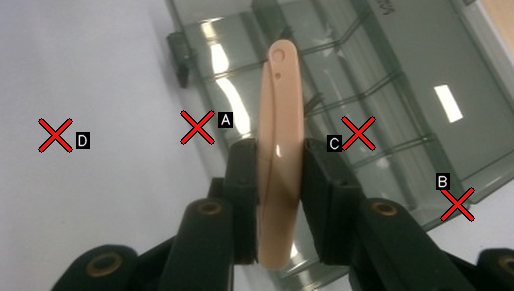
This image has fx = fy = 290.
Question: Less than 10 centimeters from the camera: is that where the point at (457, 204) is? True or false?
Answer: false

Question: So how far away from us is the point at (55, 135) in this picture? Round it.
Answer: 18 centimeters

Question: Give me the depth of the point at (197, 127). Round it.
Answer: 20 centimeters

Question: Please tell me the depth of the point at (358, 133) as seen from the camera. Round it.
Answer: 22 centimeters

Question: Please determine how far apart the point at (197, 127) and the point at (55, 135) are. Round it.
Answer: 9 centimeters

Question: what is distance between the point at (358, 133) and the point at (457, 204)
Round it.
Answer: 8 centimeters

